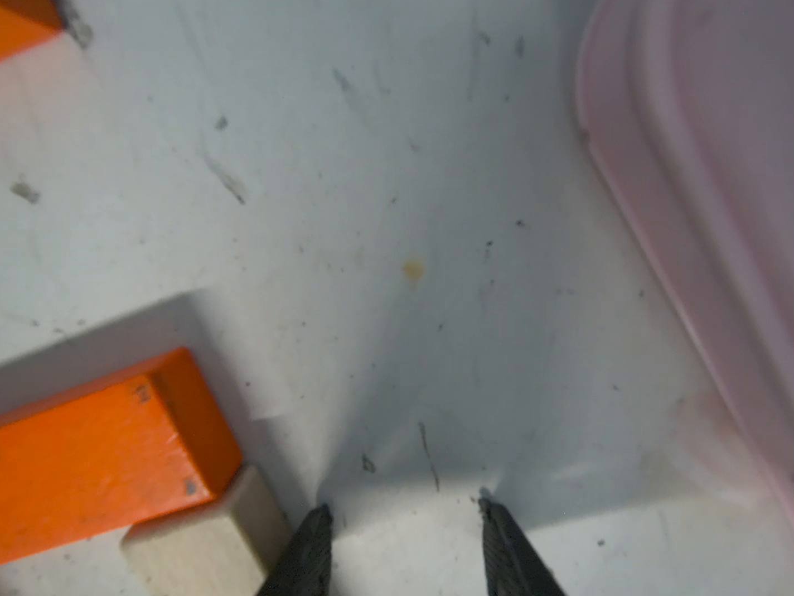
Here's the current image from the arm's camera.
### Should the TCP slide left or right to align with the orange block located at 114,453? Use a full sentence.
Aligning the TCP with the orange block located at 114,453 requires a shift to the left.

